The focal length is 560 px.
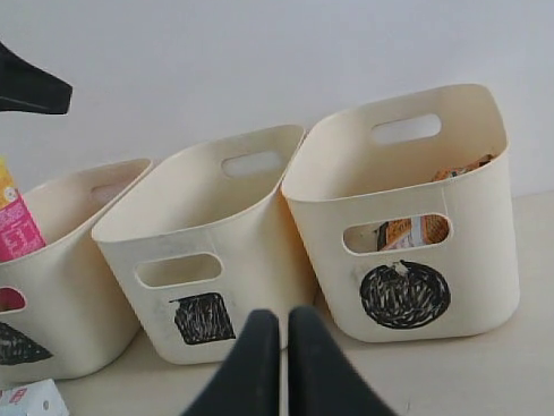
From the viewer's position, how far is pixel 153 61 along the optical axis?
644 mm

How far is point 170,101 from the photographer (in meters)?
0.662

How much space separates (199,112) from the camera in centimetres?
66.1

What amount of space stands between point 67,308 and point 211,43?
316 millimetres

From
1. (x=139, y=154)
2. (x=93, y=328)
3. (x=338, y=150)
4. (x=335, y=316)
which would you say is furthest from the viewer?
(x=139, y=154)

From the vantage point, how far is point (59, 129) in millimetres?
712

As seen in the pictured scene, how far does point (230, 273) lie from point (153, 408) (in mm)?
142

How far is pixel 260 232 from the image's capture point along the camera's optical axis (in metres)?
0.455

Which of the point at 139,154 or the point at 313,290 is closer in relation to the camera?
the point at 313,290

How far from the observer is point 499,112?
1.525 ft

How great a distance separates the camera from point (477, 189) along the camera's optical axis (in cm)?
38.5

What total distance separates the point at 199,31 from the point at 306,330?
1.849 feet

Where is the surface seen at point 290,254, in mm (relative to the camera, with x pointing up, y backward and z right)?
(-41, -492, 12)

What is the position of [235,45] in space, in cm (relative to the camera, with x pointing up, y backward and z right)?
(17.9, -61.5, -4.6)

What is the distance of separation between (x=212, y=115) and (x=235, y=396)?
59.8 cm

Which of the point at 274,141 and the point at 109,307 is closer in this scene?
the point at 109,307

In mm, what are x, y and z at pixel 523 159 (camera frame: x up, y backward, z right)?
(53, -608, 269)

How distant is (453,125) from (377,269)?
23.3 cm

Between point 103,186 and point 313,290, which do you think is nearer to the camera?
point 313,290

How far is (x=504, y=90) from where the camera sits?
579 mm

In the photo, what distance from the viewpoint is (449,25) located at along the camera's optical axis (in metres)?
0.560

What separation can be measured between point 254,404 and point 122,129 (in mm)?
653

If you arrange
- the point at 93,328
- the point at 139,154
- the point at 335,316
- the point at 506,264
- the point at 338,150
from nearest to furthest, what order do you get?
the point at 506,264, the point at 335,316, the point at 93,328, the point at 338,150, the point at 139,154
